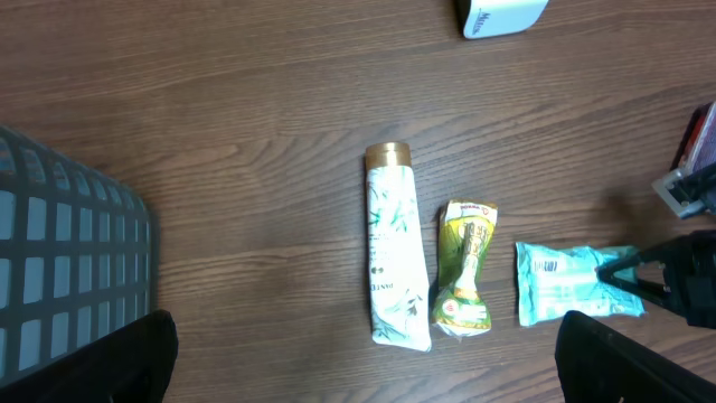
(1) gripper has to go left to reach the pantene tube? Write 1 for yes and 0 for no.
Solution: 0
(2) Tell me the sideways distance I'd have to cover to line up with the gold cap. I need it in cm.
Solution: right by 2.8
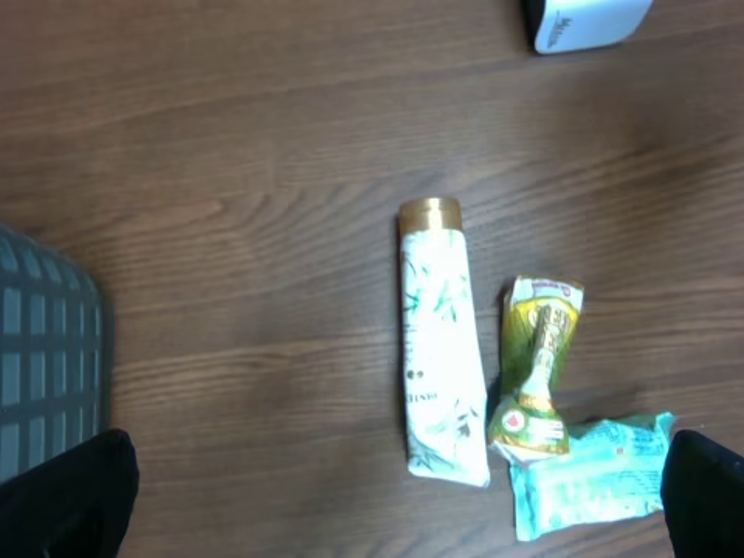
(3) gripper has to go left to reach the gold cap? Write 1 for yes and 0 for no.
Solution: 0
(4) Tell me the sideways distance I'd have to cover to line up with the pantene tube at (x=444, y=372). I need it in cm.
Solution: right by 3.9
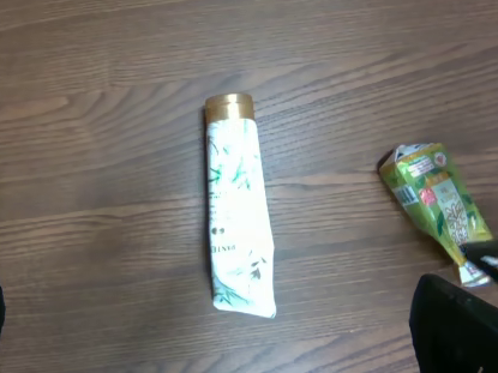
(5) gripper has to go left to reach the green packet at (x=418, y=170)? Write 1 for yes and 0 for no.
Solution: 0
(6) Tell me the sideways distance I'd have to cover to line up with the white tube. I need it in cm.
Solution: right by 3.6
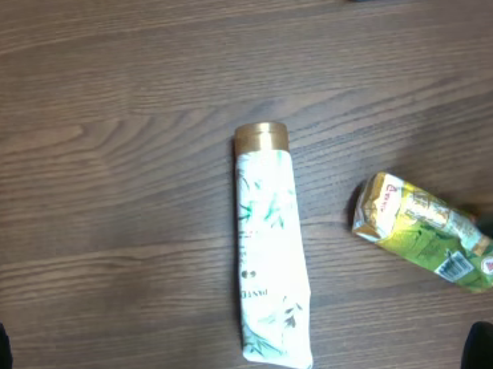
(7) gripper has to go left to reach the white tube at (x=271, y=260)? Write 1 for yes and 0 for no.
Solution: 0
